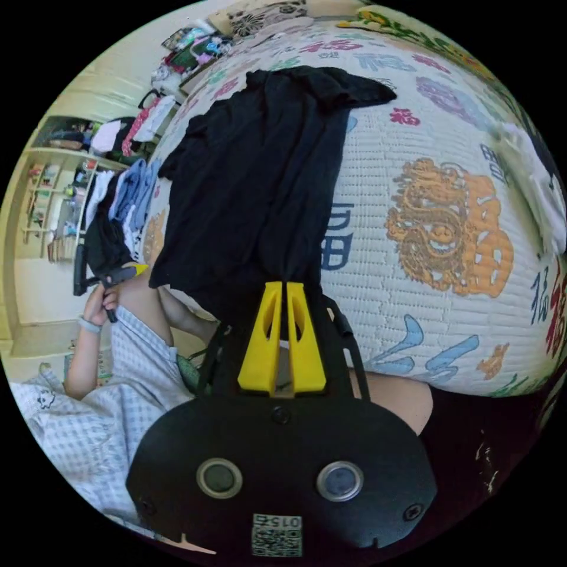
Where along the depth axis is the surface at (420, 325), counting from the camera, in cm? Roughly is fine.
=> 12 centimeters
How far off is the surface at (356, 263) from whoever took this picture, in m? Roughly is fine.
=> 0.15 meters
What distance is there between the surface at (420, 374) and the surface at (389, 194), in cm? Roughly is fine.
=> 19 centimeters
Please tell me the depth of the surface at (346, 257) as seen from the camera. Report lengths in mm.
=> 154 millimeters
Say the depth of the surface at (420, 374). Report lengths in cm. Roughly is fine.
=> 12 centimeters
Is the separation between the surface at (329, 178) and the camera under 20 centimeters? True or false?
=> true
